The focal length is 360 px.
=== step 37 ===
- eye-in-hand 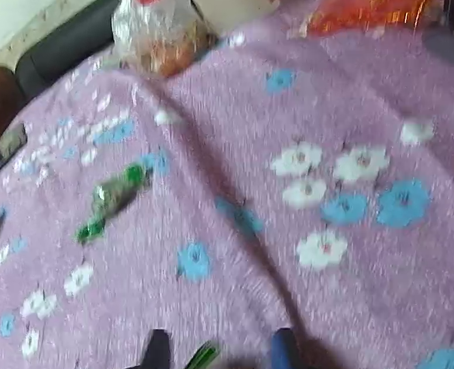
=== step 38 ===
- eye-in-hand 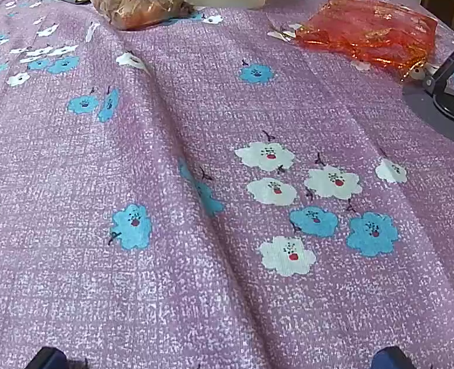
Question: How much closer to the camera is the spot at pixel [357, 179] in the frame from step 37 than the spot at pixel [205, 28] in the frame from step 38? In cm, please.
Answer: 14.7 cm

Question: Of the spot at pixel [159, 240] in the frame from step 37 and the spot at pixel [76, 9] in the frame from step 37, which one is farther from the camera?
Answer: the spot at pixel [76, 9] in the frame from step 37

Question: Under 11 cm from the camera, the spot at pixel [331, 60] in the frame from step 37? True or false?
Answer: false

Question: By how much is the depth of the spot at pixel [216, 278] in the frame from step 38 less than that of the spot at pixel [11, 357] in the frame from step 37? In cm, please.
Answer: 6.5 cm

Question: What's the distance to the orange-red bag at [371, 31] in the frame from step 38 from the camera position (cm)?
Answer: 28.5 cm

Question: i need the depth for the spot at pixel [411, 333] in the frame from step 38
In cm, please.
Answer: 11.2 cm

